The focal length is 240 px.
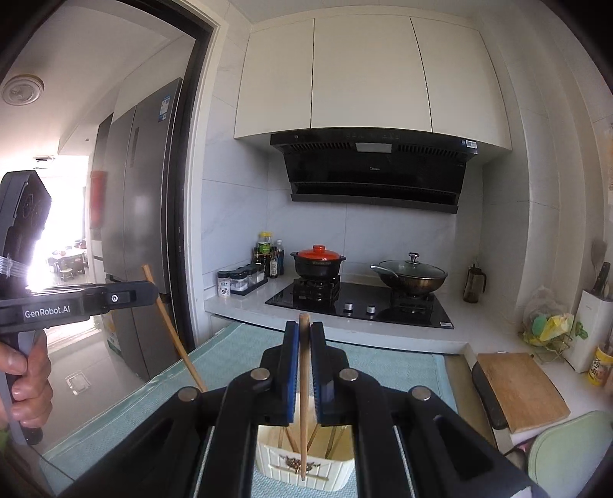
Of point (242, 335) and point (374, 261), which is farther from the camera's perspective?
point (374, 261)

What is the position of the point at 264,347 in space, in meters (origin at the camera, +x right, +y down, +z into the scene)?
(-0.125, 0.266, 0.724)

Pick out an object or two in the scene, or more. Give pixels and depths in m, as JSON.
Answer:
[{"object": "cream utensil holder", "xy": [312, 466], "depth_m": 0.240}]

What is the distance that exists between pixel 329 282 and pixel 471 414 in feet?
2.574

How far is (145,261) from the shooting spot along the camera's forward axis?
968 millimetres

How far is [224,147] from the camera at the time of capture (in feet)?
3.017

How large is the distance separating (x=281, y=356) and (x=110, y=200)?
157.9 cm

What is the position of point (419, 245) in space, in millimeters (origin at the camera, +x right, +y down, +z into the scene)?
(624, -106, 1148)

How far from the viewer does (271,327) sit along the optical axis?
2.755ft

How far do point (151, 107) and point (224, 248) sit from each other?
87.4cm

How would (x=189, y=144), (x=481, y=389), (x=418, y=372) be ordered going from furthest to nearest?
(x=189, y=144) > (x=418, y=372) > (x=481, y=389)

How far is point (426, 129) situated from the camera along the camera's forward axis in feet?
2.310

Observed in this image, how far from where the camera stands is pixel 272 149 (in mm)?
1209

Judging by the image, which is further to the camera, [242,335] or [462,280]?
[462,280]

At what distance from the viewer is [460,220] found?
1.043m

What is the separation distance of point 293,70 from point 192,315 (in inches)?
46.62

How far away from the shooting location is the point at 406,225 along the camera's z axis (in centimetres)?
115.5

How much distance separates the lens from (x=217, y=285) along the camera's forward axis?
1.010 meters
